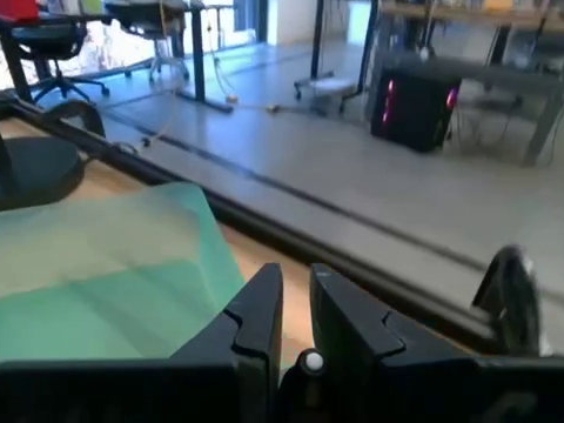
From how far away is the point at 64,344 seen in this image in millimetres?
247

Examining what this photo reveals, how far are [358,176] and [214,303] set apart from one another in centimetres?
214.3

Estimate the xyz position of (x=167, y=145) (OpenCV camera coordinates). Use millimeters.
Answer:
(-790, -456, 2587)

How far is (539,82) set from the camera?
2.519m

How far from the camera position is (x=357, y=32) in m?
4.154

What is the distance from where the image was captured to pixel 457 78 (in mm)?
2512

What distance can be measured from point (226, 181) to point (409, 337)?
2.194 metres

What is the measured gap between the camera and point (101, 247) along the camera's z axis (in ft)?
0.963

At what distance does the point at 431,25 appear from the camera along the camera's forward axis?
9.929 feet

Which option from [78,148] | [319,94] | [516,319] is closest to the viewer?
[516,319]

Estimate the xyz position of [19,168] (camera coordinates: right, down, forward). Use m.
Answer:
(-0.279, -0.046, 0.388)

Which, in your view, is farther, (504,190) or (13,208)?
(504,190)

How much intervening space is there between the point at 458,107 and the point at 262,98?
5.531 ft

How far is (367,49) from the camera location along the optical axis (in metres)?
3.453

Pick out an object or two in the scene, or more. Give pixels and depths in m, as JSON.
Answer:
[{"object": "small whitish cap", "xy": [314, 363], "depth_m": 0.080}]

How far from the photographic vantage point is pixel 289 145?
2.688 metres

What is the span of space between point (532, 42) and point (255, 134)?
2009 millimetres

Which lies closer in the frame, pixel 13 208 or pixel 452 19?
pixel 13 208
